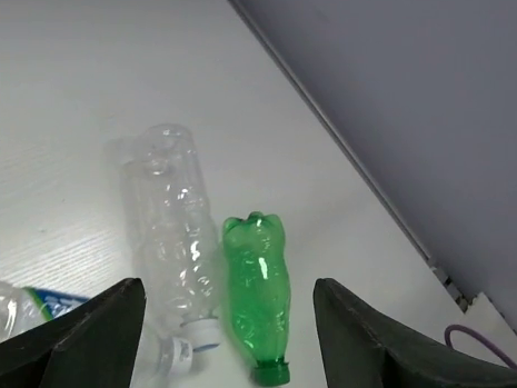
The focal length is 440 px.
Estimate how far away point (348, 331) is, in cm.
10.3
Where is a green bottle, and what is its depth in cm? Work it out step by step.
Location: (255, 240)
Opposite edges: (251, 214), (269, 386)
Size in the image = sqrt((269 - 251)**2 + (386 - 214)**2) = 173 px
Real size ~ 15.7 cm
Depth = focal length * real size / size in the image = 440 * 15.7 / 173 = 39.9 cm
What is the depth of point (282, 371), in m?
0.389
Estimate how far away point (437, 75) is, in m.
0.571
